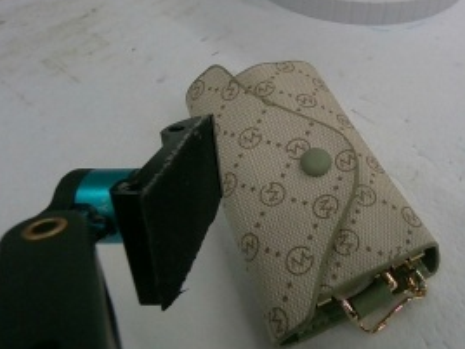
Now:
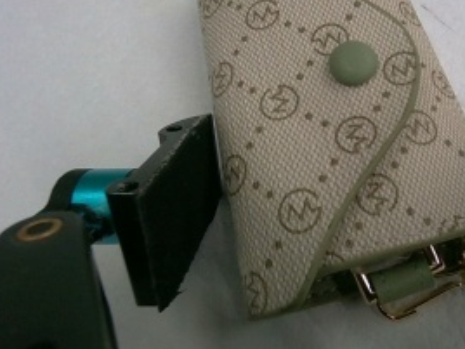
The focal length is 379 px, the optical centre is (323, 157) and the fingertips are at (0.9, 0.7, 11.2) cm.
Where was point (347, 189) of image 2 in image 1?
[326, 241]
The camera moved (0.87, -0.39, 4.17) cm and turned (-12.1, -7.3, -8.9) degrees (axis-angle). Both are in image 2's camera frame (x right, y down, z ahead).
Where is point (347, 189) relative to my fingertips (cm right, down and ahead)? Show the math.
Match in image 1: (326, 241)
Lens distortion: small
With the camera's turn undone = (326, 241) rotated by (12.1, 7.3, 8.9) degrees = (367, 163)
Shift in y = 163 − 189 = -26 px
Pixels from centre = 163 − 157 = 6 px
Depth = (focal length × move down − pixels from centre × move ahead) / shift = (379 × (-0.39) − 6 × 4.17) / (-26) = (-147.81 − 25.02) / (-26) = -172.83 / (-26) = 6.6 cm
Right of the camera = (x − centre x) × depth / focal length = (347 − 323) × 6.6 / 379 = 0.4 cm
Down from the camera = (y − centre y) × depth / focal length = (189 − 157) × 6.6 / 379 = 0.6 cm
Offset = (right, down, depth) − fingertips = (0.4, 0.6, 6.6) − (0.9, 0.7, 11.2) = (-0.5, -0.1, -4.6) cm
Would closing now pinch that exact spot? maybe
